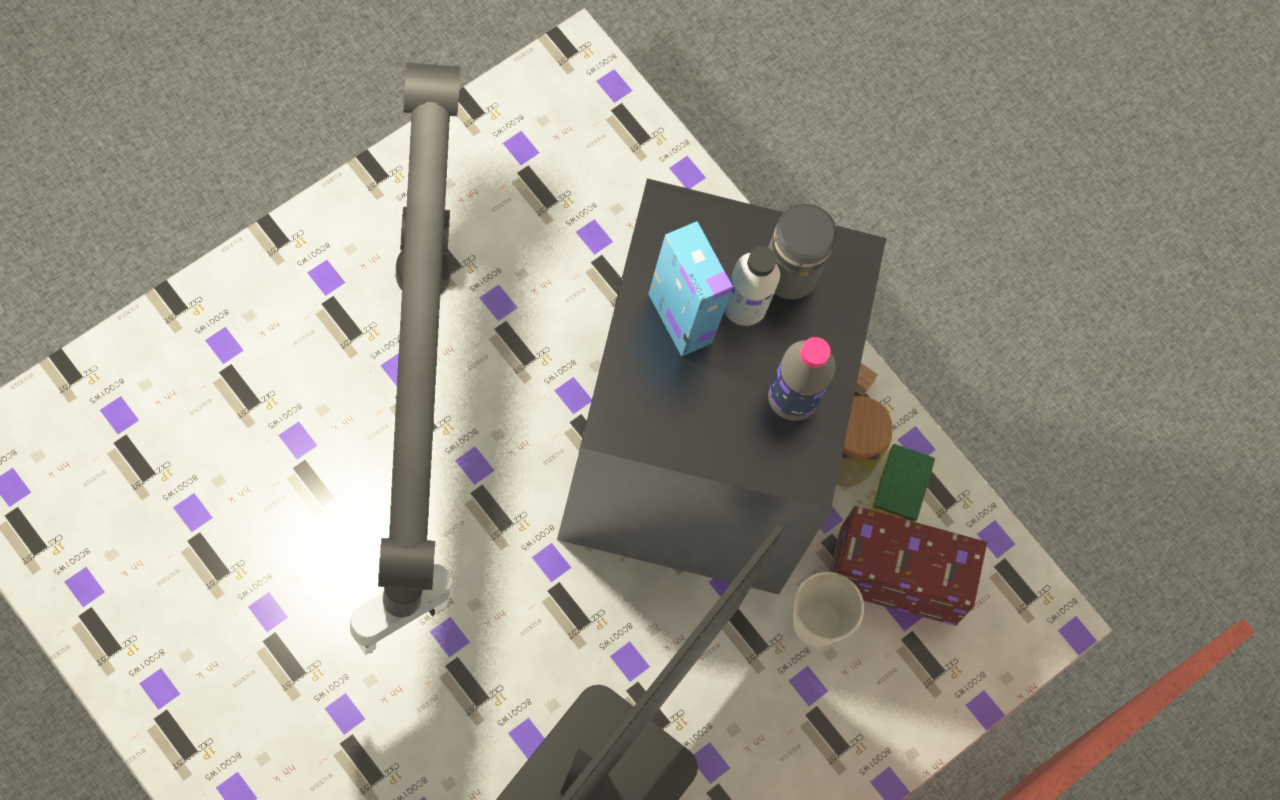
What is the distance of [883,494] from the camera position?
116.09 inches

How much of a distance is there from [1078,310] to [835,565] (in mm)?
1039

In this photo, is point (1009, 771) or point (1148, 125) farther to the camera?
point (1148, 125)

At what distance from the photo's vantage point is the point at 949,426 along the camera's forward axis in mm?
3670

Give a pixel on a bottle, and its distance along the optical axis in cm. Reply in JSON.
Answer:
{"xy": [802, 379], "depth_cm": 251.1}

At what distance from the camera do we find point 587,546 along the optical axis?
290.9 cm

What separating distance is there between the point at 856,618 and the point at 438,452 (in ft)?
1.820

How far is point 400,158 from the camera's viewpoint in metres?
3.062

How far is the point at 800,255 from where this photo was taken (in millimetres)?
2549

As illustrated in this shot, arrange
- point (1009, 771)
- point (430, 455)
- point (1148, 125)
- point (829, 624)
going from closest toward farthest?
point (430, 455) → point (829, 624) → point (1009, 771) → point (1148, 125)

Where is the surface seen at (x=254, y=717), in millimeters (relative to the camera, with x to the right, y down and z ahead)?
(-456, 376, 2799)

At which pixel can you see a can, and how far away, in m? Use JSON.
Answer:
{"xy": [802, 248], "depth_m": 2.550}

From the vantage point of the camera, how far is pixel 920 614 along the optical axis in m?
2.920

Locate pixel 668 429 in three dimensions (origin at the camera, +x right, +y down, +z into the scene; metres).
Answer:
(0.031, 0.032, 2.594)

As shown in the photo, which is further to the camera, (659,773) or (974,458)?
(974,458)

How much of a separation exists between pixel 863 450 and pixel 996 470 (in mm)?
840

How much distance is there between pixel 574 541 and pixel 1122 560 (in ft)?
3.598

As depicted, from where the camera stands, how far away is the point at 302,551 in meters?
2.873

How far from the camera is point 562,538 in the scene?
2.901m
